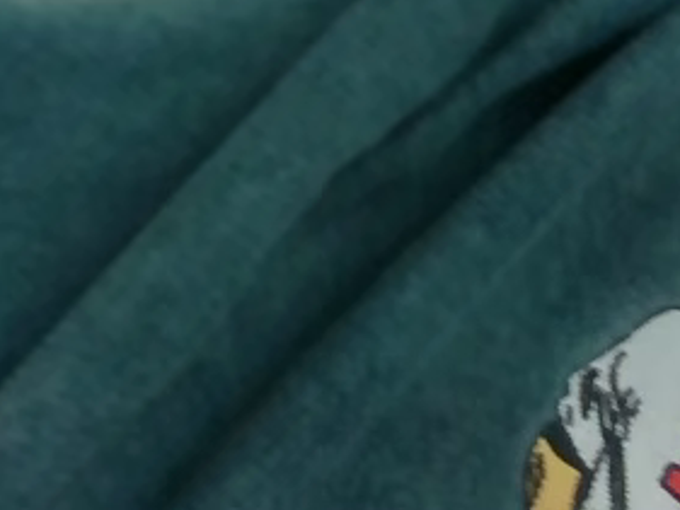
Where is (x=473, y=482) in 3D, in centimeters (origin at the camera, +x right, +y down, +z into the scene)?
(2.0, 3.5, 23.8)

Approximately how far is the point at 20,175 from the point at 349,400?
2.75 inches

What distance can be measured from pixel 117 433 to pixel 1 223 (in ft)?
0.166

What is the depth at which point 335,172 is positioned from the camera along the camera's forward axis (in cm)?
23.5

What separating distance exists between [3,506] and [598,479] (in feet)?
0.308

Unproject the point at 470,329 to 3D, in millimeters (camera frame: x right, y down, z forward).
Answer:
(21, 12, 246)

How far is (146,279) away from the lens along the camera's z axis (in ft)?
0.712

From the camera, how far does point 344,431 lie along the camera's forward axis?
229mm

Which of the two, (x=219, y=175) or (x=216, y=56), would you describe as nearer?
(x=219, y=175)

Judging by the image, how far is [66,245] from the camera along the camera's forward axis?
0.246 meters

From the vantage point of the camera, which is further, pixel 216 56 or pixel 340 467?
pixel 216 56

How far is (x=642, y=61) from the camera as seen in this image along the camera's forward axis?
257 mm

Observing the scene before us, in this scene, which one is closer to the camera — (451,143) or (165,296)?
(165,296)

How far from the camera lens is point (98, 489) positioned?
21.9cm

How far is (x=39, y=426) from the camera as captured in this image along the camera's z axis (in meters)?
0.209

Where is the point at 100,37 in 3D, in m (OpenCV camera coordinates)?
(-0.043, -0.040, 0.263)

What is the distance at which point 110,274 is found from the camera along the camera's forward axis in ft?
0.717

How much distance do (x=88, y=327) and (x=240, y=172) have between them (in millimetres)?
33

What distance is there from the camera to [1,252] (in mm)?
244

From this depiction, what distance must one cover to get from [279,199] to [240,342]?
25 millimetres

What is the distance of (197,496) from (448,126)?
7.4 cm
